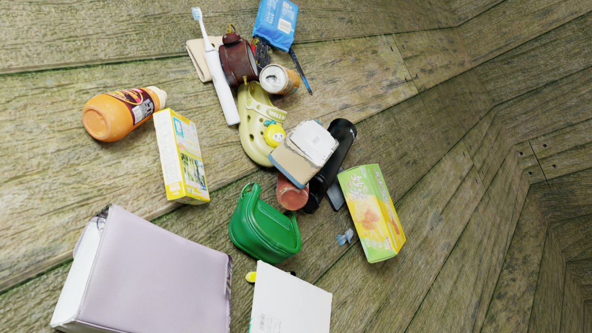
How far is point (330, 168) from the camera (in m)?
0.89
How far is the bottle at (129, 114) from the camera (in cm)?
63.5
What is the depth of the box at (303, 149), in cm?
77.4
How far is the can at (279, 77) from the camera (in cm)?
88.6
